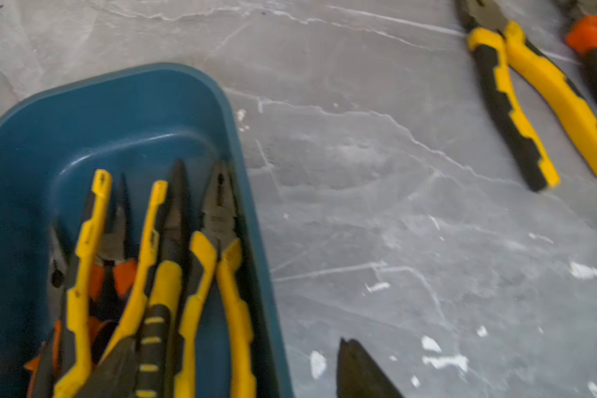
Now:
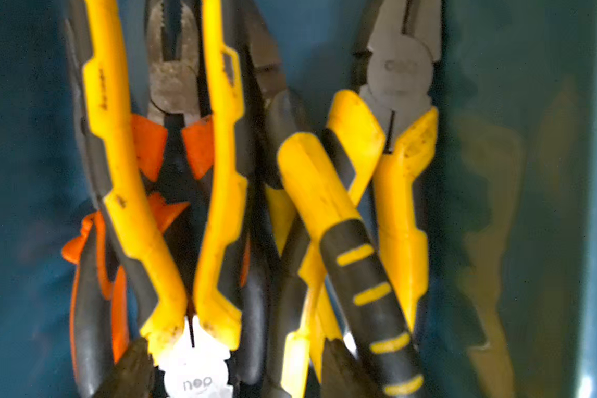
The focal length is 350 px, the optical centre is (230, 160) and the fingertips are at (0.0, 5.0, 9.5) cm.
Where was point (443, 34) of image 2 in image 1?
[235, 205]
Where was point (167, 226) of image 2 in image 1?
[95, 333]
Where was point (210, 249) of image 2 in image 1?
[125, 325]
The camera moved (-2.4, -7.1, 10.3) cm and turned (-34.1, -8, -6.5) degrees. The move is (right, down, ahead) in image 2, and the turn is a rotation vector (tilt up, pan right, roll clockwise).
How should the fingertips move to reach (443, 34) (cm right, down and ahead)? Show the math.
Same point in image 1: (235, 205)
Lens distortion: small
Corrected for the turn = (235, 205) rotated by (34.1, 8, 6.5) degrees = (296, -14)
Parallax in x = 296 - 443 = -147 px
Pixels from centre = 296 - 230 = 66 px
Depth = (focal length * move right - pixels from centre * move ahead) / parallax = (350 * (-2.4) - 66 * 10.3) / (-147) = (-840 - 679.8) / (-147) = -1519.8 / (-147) = 10.3 cm
Right of the camera ≈ 6.3 cm
Down from the camera ≈ -3.5 cm
Offset = (right, down, depth) - fingertips = (6.3, -3.5, 10.3) - (0.0, 5.0, 9.5) = (6.3, -8.5, 0.8) cm
Between the fingers? no
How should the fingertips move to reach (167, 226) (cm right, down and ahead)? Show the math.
Same point in image 1: (95, 333)
Lens distortion: small, but non-square pixels can throw off triangulation
Depth by eye ≈ 12.4 cm
Right of the camera ≈ -2.3 cm
Down from the camera ≈ 2.2 cm
Offset = (right, down, depth) - fingertips = (-2.3, 2.2, 12.4) - (0.0, 5.0, 9.5) = (-2.3, -2.8, 2.9) cm
Between the fingers? no
